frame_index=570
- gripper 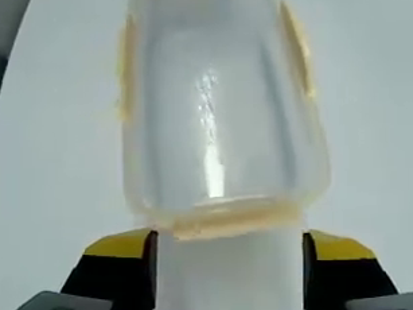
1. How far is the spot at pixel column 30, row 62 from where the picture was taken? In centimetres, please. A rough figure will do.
About 25 centimetres.
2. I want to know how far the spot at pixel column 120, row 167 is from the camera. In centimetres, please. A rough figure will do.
About 22 centimetres.
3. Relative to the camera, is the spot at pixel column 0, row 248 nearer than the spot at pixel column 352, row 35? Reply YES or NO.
YES.
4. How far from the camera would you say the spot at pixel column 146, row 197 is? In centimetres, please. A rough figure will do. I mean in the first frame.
About 21 centimetres.
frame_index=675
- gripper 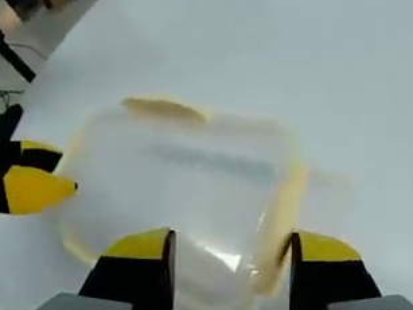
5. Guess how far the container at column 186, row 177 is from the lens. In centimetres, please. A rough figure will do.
About 24 centimetres.
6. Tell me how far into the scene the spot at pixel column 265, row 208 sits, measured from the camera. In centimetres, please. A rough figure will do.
About 19 centimetres.
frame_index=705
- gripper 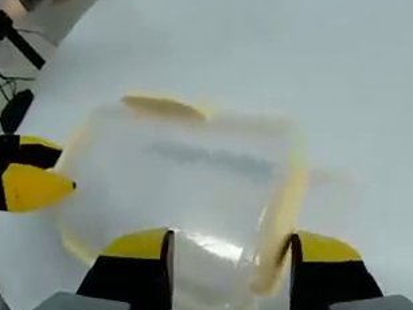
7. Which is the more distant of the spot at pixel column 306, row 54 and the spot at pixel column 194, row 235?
The spot at pixel column 306, row 54.
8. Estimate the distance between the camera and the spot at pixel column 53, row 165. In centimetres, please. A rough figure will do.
About 22 centimetres.
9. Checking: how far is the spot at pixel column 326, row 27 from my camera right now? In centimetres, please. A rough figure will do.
About 25 centimetres.
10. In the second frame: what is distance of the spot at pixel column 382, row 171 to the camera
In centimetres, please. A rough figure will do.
About 17 centimetres.
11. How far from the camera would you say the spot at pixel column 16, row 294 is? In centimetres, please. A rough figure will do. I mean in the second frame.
About 27 centimetres.
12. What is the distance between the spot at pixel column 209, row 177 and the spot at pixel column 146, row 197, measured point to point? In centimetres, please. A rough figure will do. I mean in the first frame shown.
About 5 centimetres.
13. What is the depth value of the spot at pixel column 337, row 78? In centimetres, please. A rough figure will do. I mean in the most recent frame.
About 22 centimetres.
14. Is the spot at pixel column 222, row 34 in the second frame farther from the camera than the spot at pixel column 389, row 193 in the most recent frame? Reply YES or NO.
YES.
